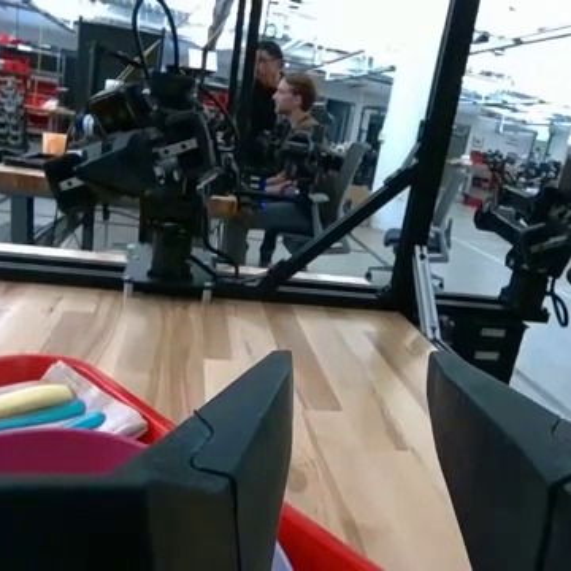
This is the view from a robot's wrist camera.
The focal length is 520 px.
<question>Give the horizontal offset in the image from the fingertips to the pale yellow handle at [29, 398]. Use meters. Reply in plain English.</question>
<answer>To be in line with the pale yellow handle at [29, 398], the fingertips should slide 0.245 m to the left.</answer>
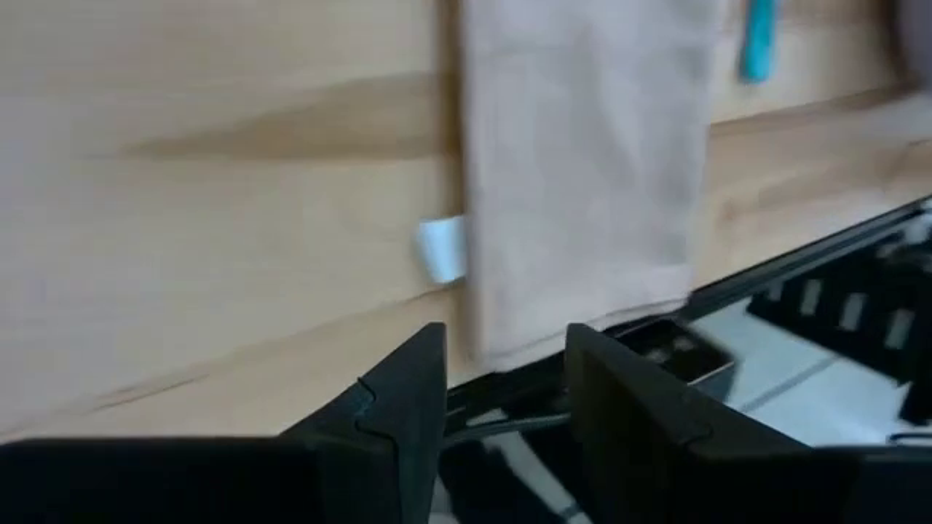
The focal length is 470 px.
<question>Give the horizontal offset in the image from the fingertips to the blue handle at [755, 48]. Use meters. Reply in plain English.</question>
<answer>To be in line with the blue handle at [755, 48], the fingertips should slide 0.126 m to the right.</answer>
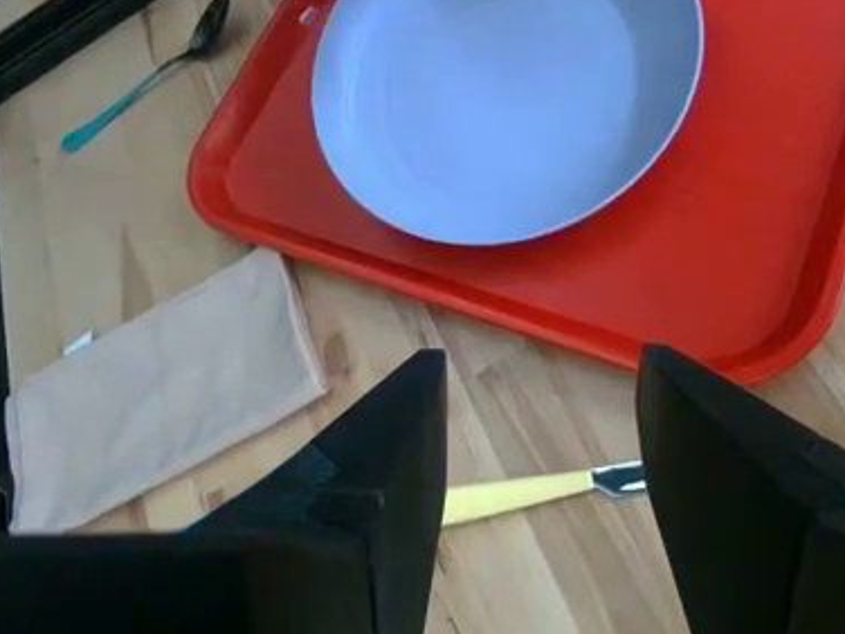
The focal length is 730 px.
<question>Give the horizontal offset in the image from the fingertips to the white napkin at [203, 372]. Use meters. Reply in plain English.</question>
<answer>To be in line with the white napkin at [203, 372], the fingertips should slide 0.189 m to the left.</answer>
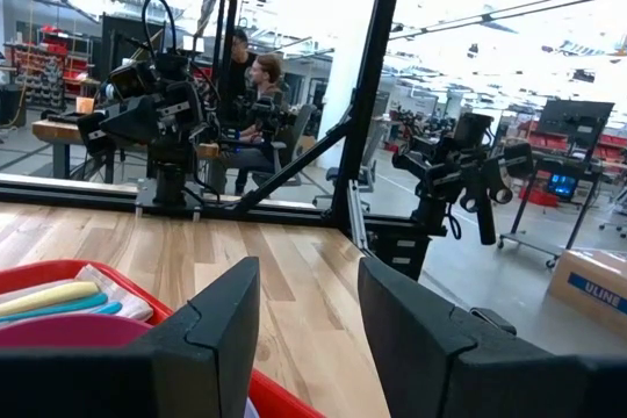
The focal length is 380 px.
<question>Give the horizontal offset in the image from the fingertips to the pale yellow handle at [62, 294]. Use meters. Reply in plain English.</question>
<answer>To be in line with the pale yellow handle at [62, 294], the fingertips should slide 0.246 m to the left.</answer>
